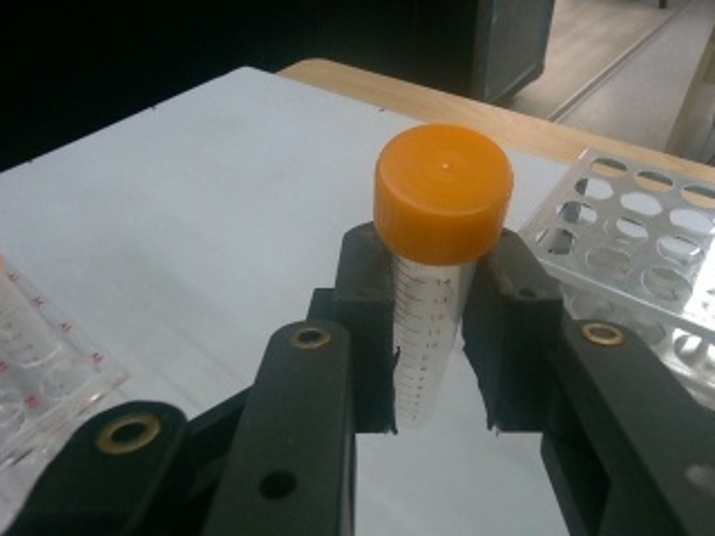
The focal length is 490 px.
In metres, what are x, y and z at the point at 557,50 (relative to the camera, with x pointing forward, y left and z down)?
(2.294, -0.978, -1.065)

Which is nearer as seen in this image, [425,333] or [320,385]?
[320,385]

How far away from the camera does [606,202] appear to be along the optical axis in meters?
0.226

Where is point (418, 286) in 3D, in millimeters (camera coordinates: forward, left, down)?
(82, -11, 3)

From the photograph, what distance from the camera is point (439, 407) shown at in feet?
0.781

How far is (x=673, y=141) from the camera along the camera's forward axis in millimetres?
1386

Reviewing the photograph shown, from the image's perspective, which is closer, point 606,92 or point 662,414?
point 662,414

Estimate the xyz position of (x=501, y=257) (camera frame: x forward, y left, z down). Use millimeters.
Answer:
(84, -25, -2)

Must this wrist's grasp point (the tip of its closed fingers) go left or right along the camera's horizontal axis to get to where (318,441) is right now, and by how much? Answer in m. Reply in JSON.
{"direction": "left", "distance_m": 0.021}

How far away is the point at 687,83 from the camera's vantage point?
6.463ft

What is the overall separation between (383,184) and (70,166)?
45.1cm

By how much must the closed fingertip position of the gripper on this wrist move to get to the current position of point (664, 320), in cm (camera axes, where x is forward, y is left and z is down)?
(6.9, -10.3, 1.4)

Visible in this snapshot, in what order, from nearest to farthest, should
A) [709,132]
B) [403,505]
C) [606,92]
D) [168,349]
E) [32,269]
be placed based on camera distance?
[403,505], [168,349], [32,269], [709,132], [606,92]

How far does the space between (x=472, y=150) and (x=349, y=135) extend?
39.0 cm

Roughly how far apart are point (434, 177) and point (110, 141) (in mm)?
474

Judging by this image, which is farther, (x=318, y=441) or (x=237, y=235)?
(x=237, y=235)

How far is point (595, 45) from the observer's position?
2.319 m

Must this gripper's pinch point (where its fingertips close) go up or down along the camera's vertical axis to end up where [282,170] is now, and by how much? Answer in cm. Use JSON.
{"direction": "up", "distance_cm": 8.6}

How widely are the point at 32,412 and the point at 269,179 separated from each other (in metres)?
0.257

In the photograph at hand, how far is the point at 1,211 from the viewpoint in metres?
0.392

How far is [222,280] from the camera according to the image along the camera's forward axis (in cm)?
31.8

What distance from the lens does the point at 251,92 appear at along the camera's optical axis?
1.705ft

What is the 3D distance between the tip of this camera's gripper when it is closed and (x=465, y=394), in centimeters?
14.8

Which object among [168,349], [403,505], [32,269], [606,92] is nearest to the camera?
[403,505]

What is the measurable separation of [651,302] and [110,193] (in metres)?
0.387

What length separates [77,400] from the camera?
176 mm

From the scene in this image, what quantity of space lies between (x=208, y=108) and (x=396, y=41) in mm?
1030
